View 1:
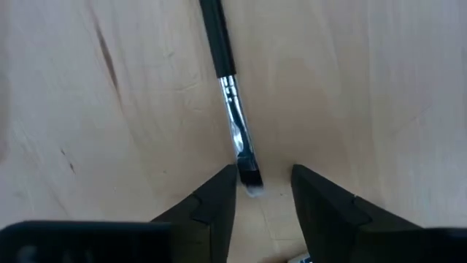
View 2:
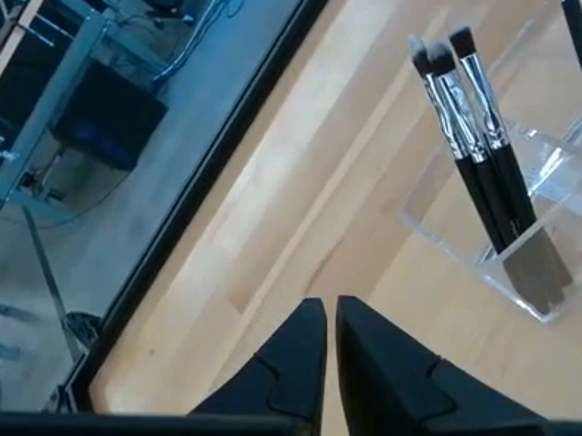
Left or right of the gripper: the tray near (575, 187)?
right
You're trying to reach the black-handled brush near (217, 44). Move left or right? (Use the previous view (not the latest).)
left
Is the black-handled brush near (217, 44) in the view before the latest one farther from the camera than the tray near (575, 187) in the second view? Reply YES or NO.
NO
